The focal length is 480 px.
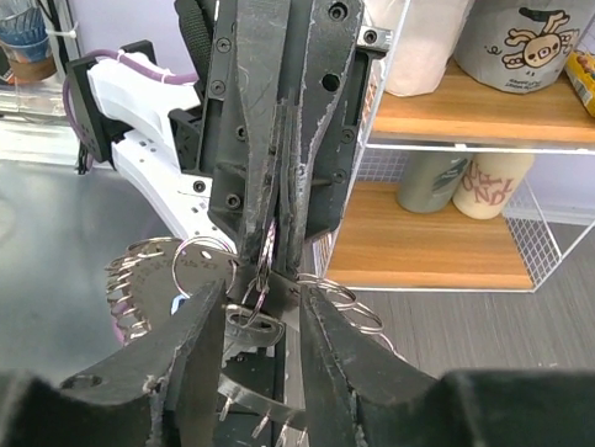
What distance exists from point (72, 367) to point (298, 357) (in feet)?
0.835

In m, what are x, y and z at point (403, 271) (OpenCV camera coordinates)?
(0.140, 0.064, 0.648)

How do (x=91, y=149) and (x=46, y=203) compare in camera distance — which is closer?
(x=91, y=149)

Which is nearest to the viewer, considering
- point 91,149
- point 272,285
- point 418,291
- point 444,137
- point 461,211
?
point 272,285

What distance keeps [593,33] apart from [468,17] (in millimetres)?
186

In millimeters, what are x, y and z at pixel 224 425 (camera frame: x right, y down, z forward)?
(-77, 213, 498)

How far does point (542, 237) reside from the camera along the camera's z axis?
668mm

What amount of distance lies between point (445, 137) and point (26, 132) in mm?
627

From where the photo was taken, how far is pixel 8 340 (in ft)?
1.700

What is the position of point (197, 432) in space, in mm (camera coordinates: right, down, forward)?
(-19, 39, 87)

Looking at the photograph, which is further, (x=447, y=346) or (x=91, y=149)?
(x=447, y=346)

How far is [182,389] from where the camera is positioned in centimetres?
7.3

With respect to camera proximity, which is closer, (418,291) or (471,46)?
(471,46)

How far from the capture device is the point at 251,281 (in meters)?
0.155

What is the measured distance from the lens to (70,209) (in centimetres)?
65.0

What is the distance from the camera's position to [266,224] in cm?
15.2

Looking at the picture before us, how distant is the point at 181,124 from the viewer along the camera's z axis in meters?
0.357

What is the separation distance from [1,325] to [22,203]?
18.9 cm

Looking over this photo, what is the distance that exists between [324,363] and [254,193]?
0.259ft

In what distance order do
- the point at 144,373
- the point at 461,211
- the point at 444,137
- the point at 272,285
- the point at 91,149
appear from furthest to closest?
1. the point at 461,211
2. the point at 91,149
3. the point at 444,137
4. the point at 272,285
5. the point at 144,373

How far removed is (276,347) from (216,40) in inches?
16.72

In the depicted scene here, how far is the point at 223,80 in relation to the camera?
0.694ft

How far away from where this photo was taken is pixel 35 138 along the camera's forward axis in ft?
2.387
